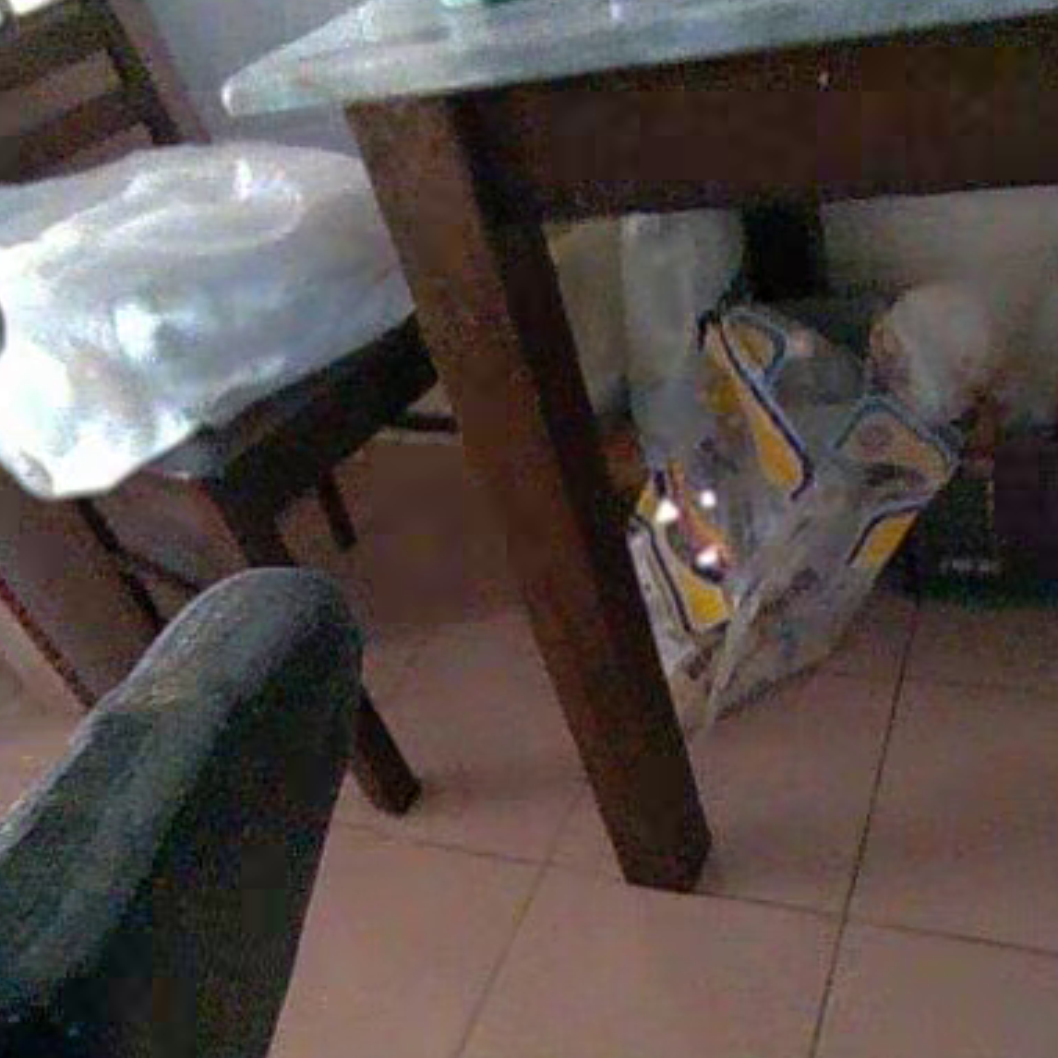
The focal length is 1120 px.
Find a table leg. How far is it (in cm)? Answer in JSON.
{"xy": [477, 261], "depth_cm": 57.7}
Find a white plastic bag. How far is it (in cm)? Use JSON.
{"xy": [120, 303], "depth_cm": 82.4}
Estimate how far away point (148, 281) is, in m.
0.830
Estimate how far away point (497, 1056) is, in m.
0.883
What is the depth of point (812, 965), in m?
0.891
